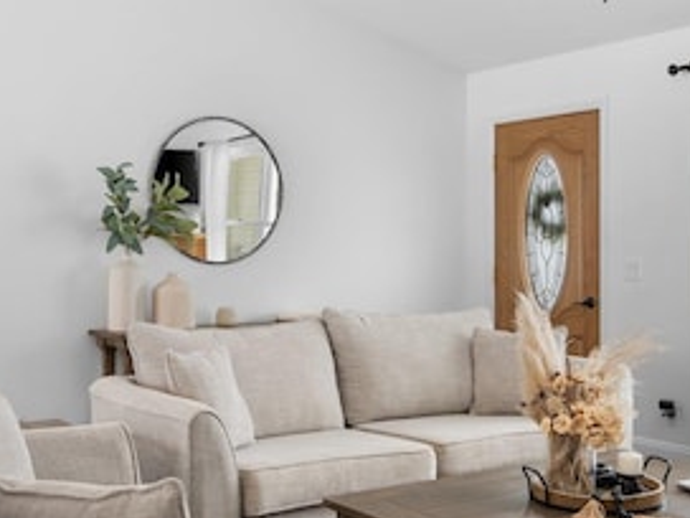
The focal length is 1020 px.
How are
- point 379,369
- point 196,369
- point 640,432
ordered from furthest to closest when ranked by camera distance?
point 640,432 > point 379,369 > point 196,369

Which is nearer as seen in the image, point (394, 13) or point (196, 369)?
point (196, 369)

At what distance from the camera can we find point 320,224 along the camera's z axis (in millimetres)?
5882

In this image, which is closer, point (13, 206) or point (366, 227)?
point (13, 206)

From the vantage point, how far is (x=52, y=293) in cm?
508

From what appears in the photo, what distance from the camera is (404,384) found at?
4.43 meters

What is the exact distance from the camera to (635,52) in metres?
5.36

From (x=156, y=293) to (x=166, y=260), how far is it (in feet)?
0.99

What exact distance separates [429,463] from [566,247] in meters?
2.33

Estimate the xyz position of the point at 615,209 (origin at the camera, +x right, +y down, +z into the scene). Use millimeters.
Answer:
(1472, -269, 5472)

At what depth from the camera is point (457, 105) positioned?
6404mm

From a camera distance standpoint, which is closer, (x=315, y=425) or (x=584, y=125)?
(x=315, y=425)

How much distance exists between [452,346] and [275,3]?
2.31 metres

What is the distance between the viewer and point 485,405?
450cm

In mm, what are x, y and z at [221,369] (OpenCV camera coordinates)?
(-457, 412, 3813)

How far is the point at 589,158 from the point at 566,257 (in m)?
0.58

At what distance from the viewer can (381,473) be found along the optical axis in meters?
3.70

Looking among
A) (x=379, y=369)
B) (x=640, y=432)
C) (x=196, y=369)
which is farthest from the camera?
(x=640, y=432)

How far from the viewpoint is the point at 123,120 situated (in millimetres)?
5276

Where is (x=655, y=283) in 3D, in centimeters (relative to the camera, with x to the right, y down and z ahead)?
(163, 13, 525)

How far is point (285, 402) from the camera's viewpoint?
4.11 metres

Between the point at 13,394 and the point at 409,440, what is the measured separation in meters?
2.12

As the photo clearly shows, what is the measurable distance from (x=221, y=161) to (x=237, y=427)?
7.17 ft
